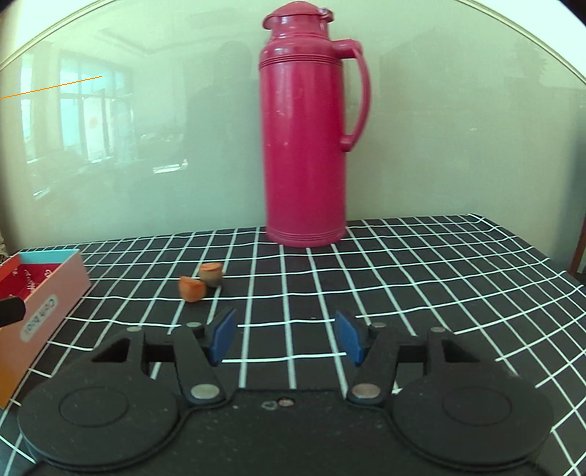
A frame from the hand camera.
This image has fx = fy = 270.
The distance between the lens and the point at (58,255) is 29.0 cm.
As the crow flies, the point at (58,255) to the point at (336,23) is 59.5 cm.
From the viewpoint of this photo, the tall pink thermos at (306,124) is 33.9 cm away.
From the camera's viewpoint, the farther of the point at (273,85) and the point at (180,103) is the point at (180,103).
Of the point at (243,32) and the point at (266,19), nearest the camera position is the point at (266,19).
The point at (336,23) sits 36.3 cm from the camera.
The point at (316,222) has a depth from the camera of 39.3 cm.
